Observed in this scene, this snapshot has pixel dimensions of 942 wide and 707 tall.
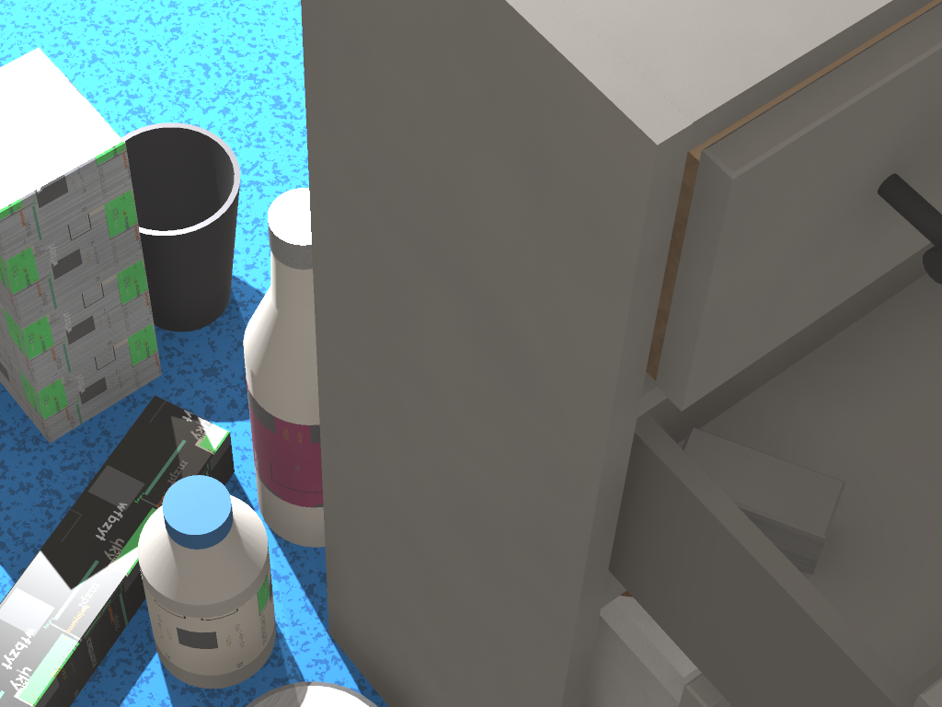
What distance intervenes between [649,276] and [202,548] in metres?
0.397

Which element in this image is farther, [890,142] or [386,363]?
[386,363]

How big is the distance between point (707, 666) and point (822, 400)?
12.3 cm

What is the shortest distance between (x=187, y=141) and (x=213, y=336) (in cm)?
10.8

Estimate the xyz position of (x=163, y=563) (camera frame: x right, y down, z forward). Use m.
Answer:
(-0.136, 0.093, 0.934)

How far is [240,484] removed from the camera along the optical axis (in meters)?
1.071

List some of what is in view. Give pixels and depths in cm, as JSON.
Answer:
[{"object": "cup", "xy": [182, 197], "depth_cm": 111.1}]

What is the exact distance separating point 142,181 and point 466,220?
483 millimetres

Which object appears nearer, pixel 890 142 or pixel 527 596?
pixel 890 142

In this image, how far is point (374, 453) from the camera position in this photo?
82.9 centimetres

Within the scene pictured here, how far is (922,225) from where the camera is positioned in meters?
0.602

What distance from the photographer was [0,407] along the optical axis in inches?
42.97

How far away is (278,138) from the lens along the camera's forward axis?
119.8 centimetres

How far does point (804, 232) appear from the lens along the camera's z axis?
596 mm

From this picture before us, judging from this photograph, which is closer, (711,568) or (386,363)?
(711,568)

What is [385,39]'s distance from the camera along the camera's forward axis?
0.623 meters

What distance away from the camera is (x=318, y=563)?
104.7cm

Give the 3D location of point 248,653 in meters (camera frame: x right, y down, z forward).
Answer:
(-0.104, 0.141, 0.991)
